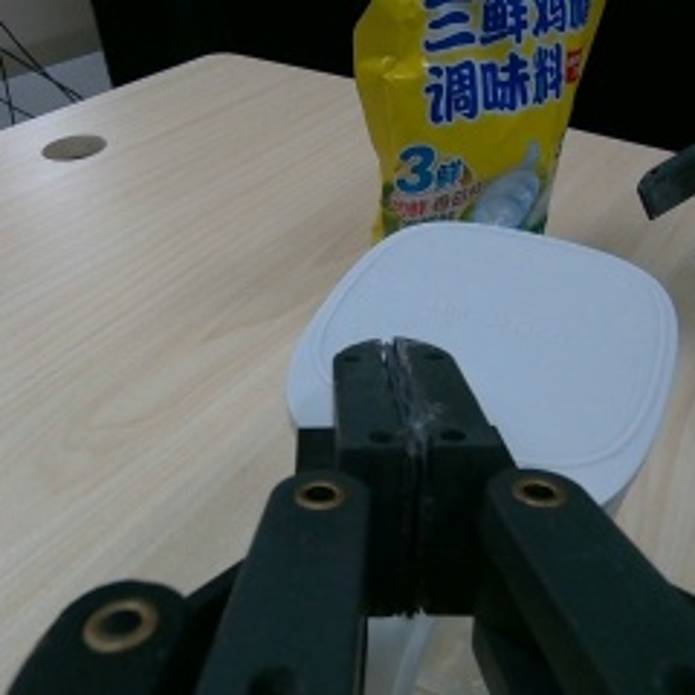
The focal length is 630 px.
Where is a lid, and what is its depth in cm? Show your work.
Location: (548, 317)
Endpoints: (323, 306), (668, 393)
Size in the image = √((668 - 323)² + (393 - 306)²) = 356 px
Actual size ≈ 7.3 cm
Distance = focal length · actual size / size in the image = 630 · 7.3 / 356 = 12.9 cm
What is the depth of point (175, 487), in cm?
25.0
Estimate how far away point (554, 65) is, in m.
0.244
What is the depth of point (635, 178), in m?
0.455
